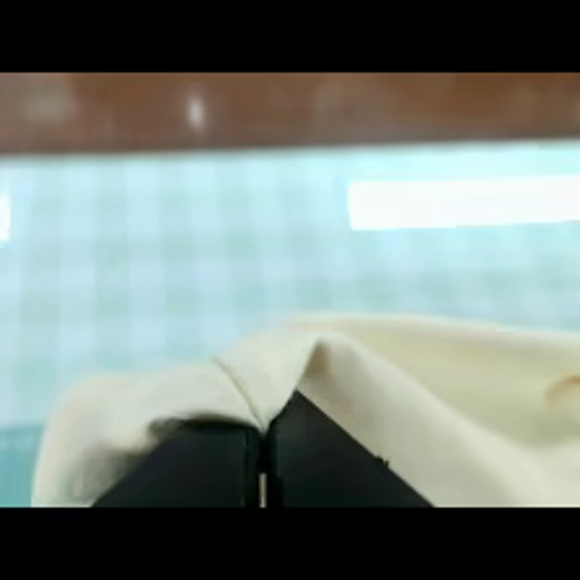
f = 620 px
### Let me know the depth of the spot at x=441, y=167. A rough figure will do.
82 cm

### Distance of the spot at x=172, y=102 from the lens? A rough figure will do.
83 cm

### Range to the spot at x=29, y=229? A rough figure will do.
72 cm

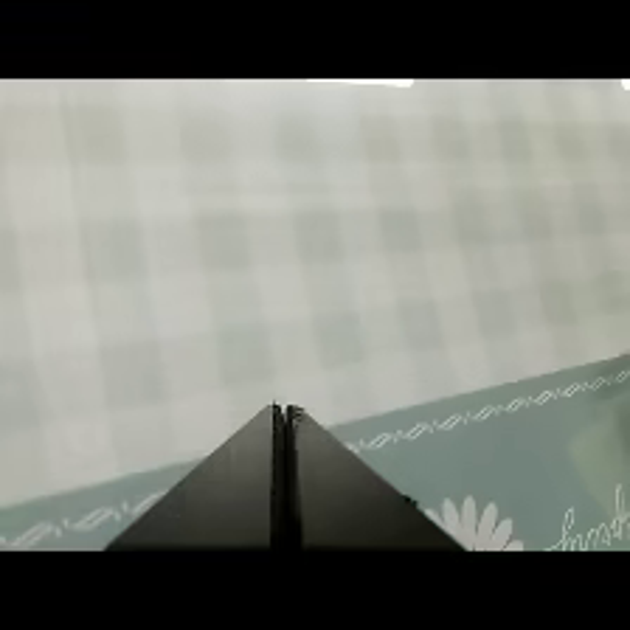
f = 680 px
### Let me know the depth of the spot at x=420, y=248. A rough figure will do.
56 cm

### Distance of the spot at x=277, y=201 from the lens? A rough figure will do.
51 cm

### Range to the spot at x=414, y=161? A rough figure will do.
58 cm

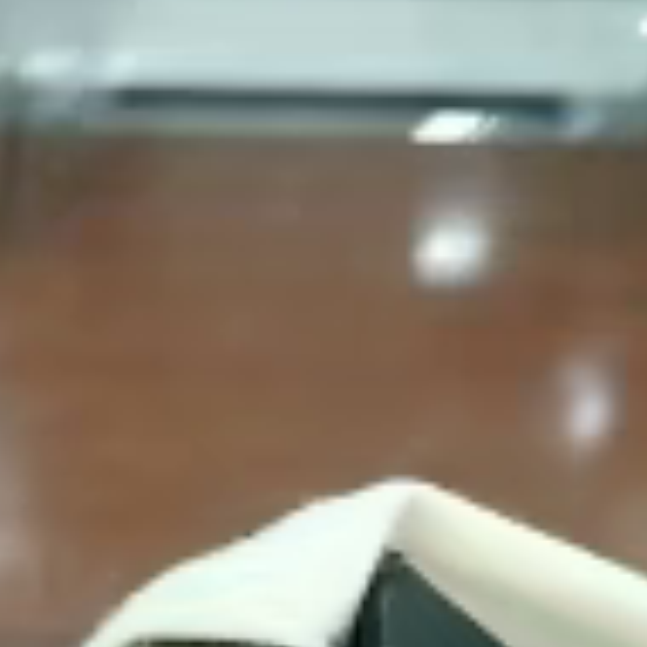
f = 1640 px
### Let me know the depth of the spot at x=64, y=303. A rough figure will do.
124 cm

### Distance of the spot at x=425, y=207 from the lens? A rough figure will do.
137 cm

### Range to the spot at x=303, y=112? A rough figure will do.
150 cm

